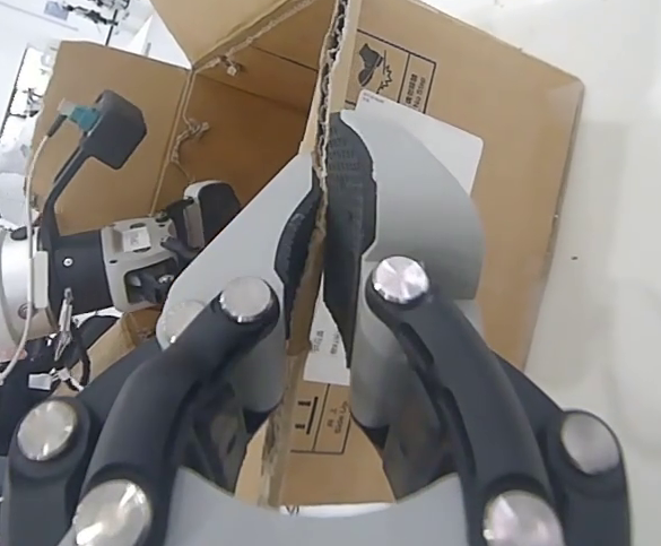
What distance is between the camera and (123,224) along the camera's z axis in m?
0.40

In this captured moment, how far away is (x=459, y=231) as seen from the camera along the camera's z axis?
99mm

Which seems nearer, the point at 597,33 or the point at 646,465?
the point at 646,465

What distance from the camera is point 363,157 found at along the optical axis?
107 millimetres

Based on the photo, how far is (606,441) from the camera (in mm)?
74

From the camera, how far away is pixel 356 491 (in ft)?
0.90

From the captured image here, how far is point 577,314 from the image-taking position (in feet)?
0.95

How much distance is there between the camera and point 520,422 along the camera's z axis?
0.239ft

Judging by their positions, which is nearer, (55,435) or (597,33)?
(55,435)

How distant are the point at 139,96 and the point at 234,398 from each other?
1.312 ft

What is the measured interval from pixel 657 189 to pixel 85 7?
738.8 cm

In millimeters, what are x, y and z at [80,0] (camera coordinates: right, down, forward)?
(-3119, -3255, 6046)

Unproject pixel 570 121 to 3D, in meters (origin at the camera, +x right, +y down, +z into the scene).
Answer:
(0.133, -0.083, 0.294)

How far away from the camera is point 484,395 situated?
75 millimetres

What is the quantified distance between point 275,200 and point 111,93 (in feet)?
0.93

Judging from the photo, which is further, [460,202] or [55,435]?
[460,202]

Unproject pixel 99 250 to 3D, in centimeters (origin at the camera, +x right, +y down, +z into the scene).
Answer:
(-16.2, -1.4, 37.5)

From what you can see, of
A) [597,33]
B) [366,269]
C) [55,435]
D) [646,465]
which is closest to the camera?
[55,435]

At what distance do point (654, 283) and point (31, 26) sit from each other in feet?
25.36

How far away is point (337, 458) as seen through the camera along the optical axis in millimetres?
265

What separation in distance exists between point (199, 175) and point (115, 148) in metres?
0.12

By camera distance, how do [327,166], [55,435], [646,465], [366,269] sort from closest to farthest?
[55,435], [366,269], [327,166], [646,465]

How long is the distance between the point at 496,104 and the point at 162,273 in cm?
24.0
